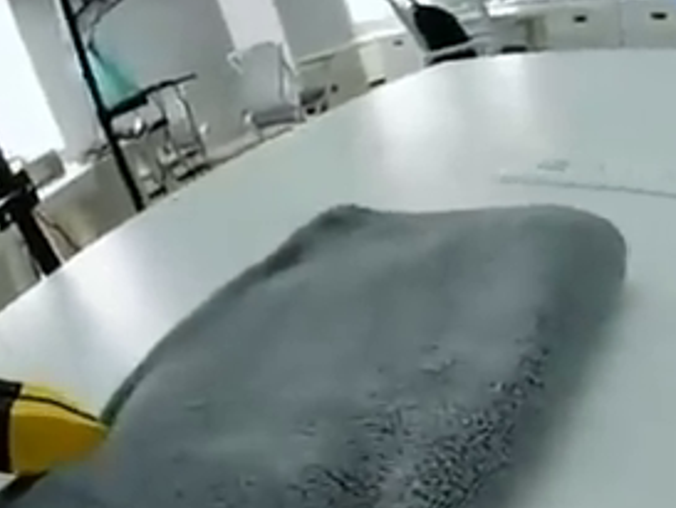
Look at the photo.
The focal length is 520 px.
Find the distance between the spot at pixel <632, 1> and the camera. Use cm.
197.3 cm.
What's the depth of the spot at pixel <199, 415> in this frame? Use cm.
18.2 cm.
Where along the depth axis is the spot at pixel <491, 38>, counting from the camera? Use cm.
238.2 cm.
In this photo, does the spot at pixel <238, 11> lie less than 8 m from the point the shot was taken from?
Yes.
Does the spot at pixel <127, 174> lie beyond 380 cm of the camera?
No.
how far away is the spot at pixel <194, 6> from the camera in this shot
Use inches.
181.8 in.
